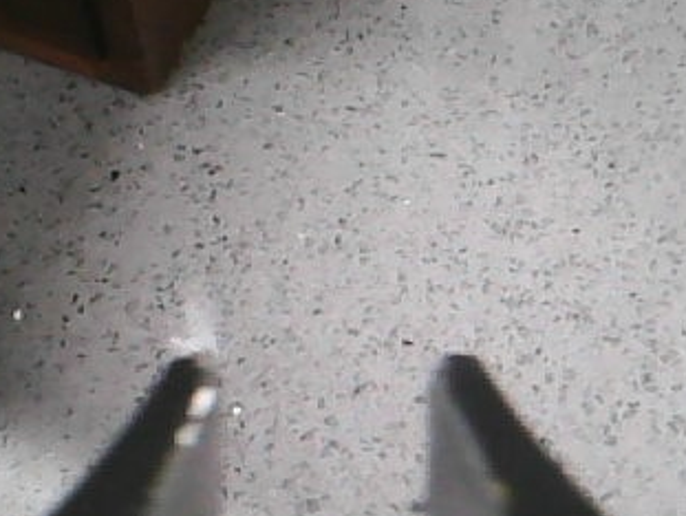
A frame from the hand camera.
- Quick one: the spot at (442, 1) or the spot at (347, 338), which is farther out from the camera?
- the spot at (442, 1)
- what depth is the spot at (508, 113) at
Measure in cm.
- roughly 30.2 cm
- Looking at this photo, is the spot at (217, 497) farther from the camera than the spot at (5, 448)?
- no
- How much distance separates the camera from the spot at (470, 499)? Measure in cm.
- roughly 9.1 cm
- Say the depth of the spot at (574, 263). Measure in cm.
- roughly 28.2 cm
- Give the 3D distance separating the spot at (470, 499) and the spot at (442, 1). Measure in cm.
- roughly 24.8 cm
